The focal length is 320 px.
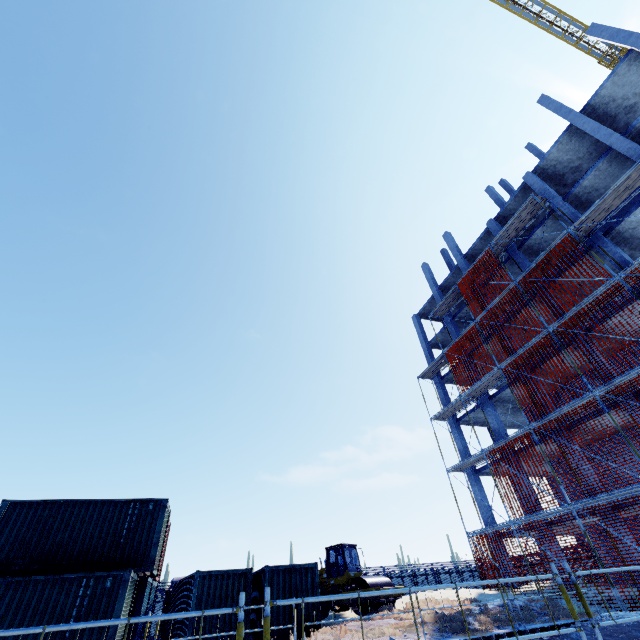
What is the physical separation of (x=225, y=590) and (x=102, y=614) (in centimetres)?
471

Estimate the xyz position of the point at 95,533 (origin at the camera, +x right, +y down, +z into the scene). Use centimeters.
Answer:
(-902, 858, 1286)

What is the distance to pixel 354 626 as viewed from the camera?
13250mm

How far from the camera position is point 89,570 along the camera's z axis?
1216 centimetres

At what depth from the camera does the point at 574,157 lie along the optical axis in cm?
2272

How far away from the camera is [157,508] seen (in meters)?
14.0

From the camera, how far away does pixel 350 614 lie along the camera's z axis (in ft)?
57.6

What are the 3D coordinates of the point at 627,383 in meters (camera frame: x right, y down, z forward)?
(14.41, 2.98, 14.99)

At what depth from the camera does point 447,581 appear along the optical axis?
23.2 meters

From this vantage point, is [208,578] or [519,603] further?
[519,603]

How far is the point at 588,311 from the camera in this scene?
17.2 meters

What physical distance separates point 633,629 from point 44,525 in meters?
21.5

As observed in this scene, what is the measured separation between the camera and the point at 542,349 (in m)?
18.3

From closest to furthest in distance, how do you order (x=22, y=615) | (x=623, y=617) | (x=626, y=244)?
(x=22, y=615), (x=623, y=617), (x=626, y=244)

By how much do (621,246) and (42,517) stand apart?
1250 inches

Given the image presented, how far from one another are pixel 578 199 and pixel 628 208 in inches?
126

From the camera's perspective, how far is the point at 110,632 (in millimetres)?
10391

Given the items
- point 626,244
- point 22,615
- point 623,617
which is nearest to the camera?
point 22,615

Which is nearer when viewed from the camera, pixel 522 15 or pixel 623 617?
pixel 623 617

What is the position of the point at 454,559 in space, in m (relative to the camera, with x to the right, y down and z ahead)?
(30.21, 53.79, 71.88)

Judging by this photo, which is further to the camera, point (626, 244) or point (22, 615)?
point (626, 244)

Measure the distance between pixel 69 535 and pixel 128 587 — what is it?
11.7 feet

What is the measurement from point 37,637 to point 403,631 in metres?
12.0
